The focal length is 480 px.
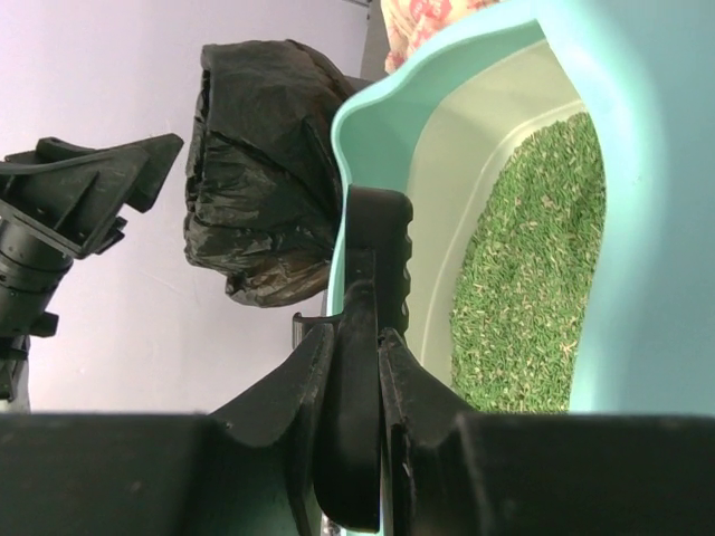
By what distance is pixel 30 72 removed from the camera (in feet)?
2.443

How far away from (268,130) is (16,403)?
1.126ft

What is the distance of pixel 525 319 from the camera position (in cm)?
39.4

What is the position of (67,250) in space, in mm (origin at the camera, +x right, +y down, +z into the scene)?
(-196, -12, 328)

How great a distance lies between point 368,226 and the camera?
0.604 ft

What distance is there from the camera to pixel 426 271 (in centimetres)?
45.9

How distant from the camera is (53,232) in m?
0.323

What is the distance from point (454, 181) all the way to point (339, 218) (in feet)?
0.380

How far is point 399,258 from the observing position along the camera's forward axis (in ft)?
0.600

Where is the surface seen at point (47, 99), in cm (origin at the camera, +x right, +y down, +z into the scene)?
(-48.8, -26.5, 76.2)

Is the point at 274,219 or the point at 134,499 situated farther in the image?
the point at 274,219

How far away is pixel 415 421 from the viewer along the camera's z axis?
74mm

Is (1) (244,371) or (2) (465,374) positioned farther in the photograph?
(1) (244,371)

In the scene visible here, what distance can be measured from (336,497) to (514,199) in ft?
1.210

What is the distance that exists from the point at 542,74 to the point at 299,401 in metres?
0.323

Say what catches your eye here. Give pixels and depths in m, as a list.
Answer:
- scoop handle [378, 245]: 0.182 m
- box wall [699, 222]: 0.153 m

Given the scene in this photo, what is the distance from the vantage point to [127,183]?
0.331 metres

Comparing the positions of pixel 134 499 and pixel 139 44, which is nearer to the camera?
pixel 134 499
